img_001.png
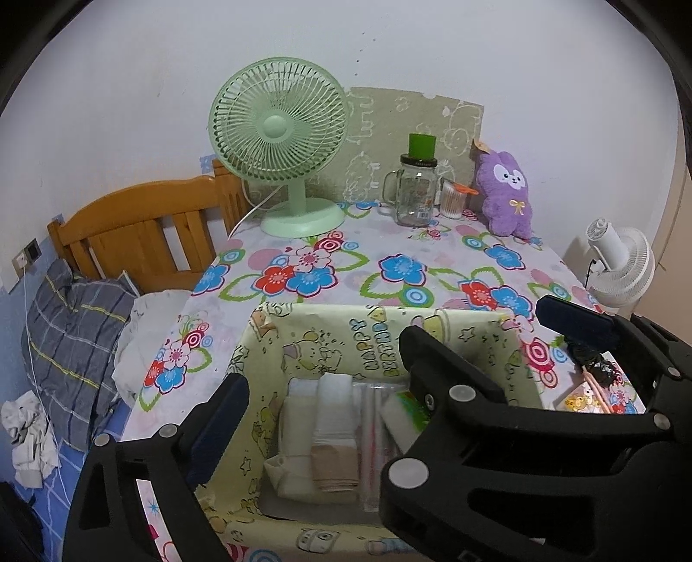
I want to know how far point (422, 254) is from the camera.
42.8 centimetres

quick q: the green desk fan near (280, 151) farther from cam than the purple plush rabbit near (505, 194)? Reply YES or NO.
NO

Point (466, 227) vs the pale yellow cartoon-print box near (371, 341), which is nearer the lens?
The pale yellow cartoon-print box near (371, 341)

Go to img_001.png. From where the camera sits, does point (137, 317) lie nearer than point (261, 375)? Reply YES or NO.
NO

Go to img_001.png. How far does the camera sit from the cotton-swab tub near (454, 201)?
52.7 centimetres

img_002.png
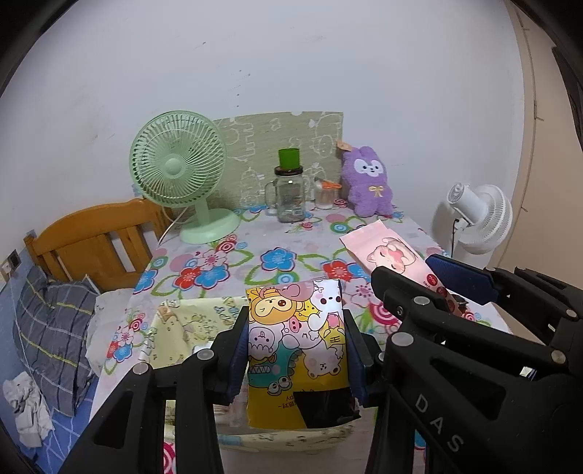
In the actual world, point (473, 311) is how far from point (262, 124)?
66.9 centimetres

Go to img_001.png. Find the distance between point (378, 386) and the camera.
22.1 centimetres

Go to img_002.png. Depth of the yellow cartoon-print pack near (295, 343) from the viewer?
9.4 centimetres

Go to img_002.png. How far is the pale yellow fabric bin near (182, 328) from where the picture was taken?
24.9 centimetres

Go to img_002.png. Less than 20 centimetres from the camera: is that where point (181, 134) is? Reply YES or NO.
NO

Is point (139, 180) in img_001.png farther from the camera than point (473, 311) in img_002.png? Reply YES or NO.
YES

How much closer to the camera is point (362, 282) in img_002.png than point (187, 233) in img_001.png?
22.8 centimetres

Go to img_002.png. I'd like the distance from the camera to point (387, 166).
66.6 centimetres

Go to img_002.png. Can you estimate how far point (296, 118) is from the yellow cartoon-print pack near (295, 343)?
62.5 centimetres

